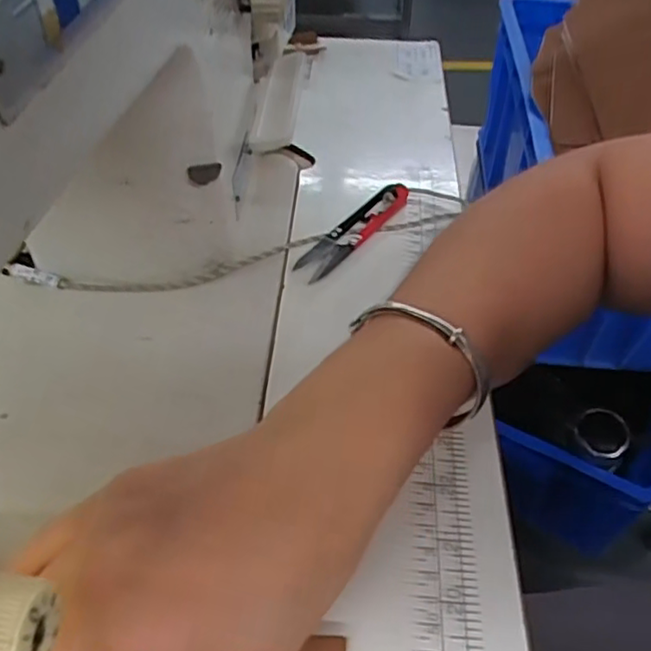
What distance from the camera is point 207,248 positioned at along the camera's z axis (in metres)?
0.361

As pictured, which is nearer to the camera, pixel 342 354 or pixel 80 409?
pixel 342 354

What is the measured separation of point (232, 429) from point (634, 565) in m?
0.918

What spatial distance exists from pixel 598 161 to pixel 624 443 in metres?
0.530

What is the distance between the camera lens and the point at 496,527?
272mm

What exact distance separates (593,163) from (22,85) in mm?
264

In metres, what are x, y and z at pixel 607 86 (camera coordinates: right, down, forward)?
(0.255, -0.217, 0.581)

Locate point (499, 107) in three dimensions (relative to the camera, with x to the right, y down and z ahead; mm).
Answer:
(231, -289, 855)

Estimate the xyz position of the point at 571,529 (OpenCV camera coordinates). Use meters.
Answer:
(0.345, 0.286, 0.897)

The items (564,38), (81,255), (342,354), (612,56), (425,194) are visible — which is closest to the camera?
(342,354)

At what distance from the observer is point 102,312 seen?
14.00 inches

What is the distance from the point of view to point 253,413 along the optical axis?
0.311 meters

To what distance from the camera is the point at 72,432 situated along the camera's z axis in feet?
0.983

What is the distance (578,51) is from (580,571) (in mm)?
762

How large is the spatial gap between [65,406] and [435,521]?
0.590ft

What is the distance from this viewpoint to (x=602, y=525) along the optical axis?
852 millimetres

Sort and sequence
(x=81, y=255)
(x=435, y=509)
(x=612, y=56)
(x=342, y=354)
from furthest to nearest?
(x=612, y=56) → (x=81, y=255) → (x=435, y=509) → (x=342, y=354)

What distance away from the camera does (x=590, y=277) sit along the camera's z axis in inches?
12.46

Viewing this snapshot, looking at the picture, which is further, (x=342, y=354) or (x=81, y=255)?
(x=81, y=255)

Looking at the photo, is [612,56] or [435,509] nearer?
[435,509]

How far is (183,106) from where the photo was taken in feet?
0.976

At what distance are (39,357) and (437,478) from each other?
0.207 metres

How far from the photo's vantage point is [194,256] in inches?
14.12
